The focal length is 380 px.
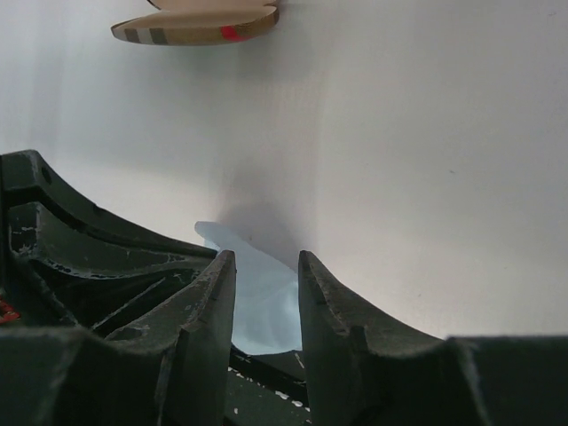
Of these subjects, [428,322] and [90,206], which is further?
[428,322]

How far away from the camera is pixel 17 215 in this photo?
0.124 metres

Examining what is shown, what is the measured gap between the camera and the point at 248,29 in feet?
0.846

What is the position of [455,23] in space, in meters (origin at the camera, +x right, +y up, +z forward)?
(0.103, 0.113, 0.230)

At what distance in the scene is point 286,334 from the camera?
0.281 metres

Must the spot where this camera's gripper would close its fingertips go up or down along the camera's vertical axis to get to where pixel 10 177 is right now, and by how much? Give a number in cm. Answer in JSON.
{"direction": "up", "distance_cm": 3.0}

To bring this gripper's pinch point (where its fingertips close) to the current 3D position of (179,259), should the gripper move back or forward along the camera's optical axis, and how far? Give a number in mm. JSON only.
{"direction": "forward", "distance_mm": 46}

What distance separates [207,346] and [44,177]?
116mm

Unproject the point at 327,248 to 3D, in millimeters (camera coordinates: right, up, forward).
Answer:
(31, -25, 270)

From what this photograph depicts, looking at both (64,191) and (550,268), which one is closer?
(64,191)

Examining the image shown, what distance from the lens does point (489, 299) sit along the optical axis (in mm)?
218

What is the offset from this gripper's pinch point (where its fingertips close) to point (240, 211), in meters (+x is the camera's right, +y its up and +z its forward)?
(-0.029, 0.018, 0.161)

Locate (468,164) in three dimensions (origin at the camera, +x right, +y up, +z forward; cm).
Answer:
(10.7, 2.8, 22.5)

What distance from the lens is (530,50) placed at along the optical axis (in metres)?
0.211

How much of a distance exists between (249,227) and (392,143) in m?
0.126

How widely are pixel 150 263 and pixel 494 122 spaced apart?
0.659 ft

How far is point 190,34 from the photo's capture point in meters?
0.271

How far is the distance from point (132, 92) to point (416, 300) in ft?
1.081

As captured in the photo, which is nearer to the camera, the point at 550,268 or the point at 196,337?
the point at 196,337

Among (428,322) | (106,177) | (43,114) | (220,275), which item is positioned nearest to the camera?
(220,275)

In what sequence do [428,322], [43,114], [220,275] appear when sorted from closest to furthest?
[220,275] → [428,322] → [43,114]

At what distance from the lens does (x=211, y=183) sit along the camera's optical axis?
326 mm

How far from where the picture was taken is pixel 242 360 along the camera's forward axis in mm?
316

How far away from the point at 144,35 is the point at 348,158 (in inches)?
7.49

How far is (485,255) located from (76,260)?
0.208m

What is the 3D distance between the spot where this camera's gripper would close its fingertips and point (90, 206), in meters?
0.085

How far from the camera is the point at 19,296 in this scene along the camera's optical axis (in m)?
0.122
